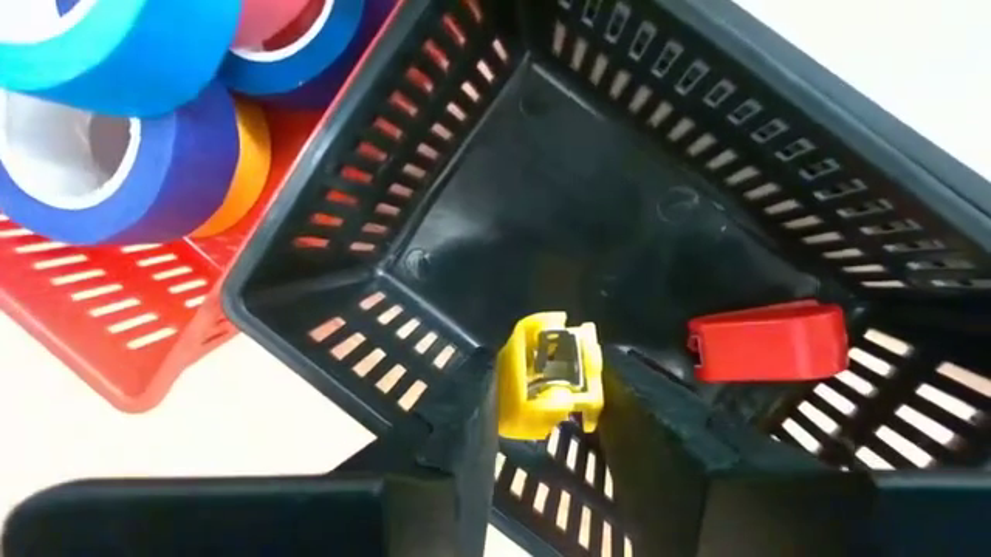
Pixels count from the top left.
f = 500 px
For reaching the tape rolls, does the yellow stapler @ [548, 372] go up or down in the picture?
up

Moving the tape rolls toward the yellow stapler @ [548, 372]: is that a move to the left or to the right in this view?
right

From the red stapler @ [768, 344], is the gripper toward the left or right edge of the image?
left

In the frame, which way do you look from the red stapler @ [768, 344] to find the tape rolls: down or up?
up

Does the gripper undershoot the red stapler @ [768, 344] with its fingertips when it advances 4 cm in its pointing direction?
no

